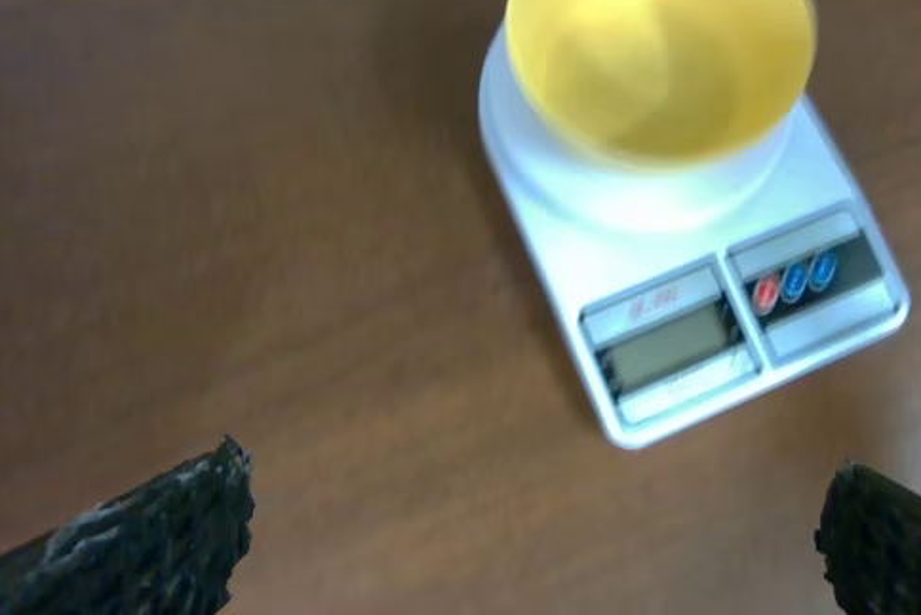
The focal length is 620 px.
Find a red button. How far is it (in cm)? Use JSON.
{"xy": [767, 284], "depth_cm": 27.7}
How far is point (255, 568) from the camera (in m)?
0.260
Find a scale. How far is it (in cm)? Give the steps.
Location: (722, 278)
Edge pixels: (529, 256), (823, 126)
Span in pixels = √((823 − 529)² + (256 − 126)²) = 321 px
True span ≈ 15.5 cm
Depth = focal length × true span ÷ span in pixels = 620 × 15.5 ÷ 321 = 29.9 cm
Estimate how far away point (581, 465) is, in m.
0.274
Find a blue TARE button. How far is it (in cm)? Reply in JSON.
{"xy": [823, 271], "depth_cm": 28.0}
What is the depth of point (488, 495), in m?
0.270
